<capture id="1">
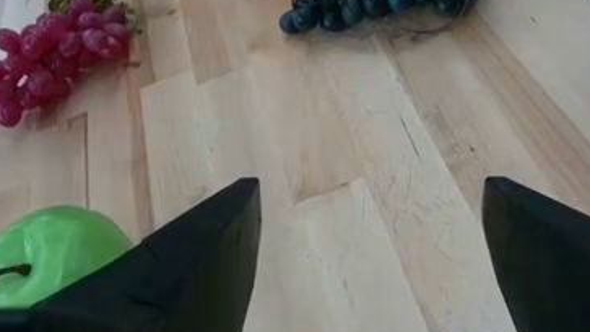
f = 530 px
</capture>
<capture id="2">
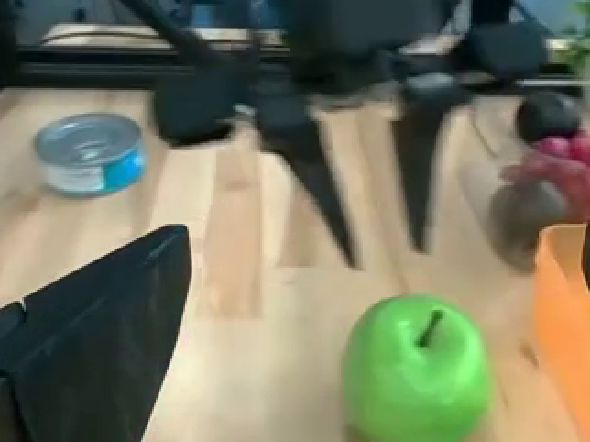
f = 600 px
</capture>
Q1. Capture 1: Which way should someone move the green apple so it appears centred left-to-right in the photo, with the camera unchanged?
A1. right

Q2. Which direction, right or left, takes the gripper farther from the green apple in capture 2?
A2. left

